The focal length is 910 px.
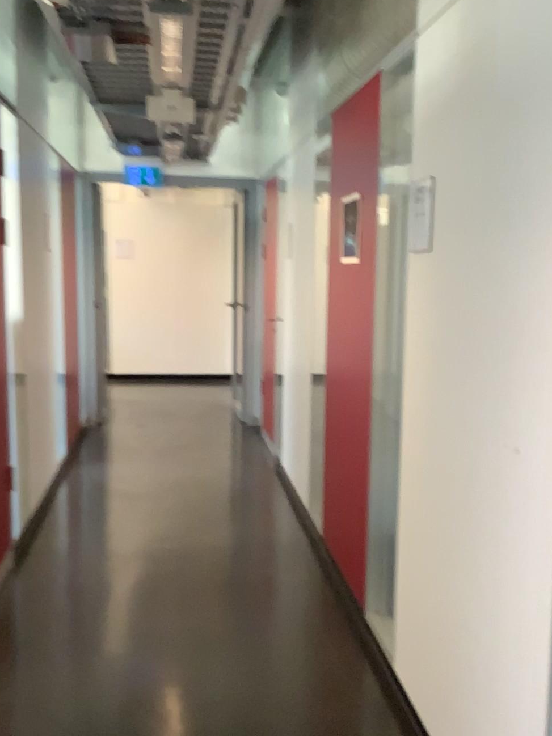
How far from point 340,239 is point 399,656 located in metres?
1.91

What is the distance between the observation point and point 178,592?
3978 millimetres

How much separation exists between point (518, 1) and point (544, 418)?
908mm

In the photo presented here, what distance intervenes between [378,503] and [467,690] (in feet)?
3.36

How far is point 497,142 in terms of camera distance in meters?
2.11

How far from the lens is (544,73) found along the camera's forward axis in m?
1.83

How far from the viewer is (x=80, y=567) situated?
428cm

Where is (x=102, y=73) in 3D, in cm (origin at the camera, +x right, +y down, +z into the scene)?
(-81, -137, 435)

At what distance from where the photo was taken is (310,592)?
13.1 ft

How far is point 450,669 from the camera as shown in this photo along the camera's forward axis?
2.42 metres

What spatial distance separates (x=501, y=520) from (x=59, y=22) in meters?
2.53

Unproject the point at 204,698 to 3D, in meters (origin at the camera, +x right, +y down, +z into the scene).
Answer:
(-0.24, 1.10, 3.01)

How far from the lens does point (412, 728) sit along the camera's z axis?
279cm

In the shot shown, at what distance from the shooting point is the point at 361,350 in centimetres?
371

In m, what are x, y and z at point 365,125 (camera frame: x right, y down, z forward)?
(0.37, -0.98, 3.73)

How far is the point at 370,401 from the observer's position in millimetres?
3457
